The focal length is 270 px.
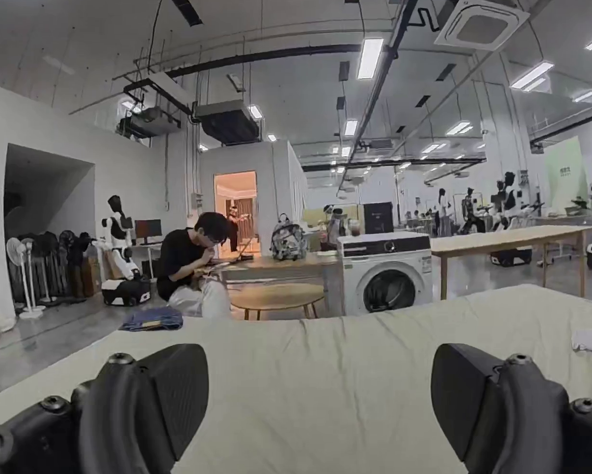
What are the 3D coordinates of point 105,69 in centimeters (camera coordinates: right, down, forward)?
(-502.6, -416.5, 509.8)

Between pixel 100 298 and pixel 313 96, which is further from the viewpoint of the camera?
pixel 313 96

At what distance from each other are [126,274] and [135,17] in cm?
493.0

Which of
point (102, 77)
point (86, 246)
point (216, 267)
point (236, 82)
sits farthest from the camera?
point (236, 82)

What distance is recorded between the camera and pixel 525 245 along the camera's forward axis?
1.55 m

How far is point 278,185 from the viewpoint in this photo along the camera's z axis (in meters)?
6.79

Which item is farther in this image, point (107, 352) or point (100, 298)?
point (100, 298)

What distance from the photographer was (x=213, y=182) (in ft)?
22.55

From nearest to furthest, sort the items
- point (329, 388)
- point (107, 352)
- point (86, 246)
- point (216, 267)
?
point (329, 388), point (107, 352), point (216, 267), point (86, 246)

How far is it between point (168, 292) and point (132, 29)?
583.0 cm

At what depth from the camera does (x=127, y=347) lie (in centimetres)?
84.3

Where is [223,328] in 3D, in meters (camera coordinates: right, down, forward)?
(-0.308, 0.389, 1.107)

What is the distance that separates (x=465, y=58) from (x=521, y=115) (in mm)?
2261

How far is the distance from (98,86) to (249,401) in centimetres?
824.3

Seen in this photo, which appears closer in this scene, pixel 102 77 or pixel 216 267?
pixel 216 267

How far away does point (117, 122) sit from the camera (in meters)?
5.18

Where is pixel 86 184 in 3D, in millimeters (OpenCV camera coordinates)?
(-3996, -920, 4198)

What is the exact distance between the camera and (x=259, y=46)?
529.3cm

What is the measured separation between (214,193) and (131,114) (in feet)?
9.47

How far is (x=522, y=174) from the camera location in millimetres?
5127

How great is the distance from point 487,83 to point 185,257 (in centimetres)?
782.8

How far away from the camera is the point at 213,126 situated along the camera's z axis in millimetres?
5588

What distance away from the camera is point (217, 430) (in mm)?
481
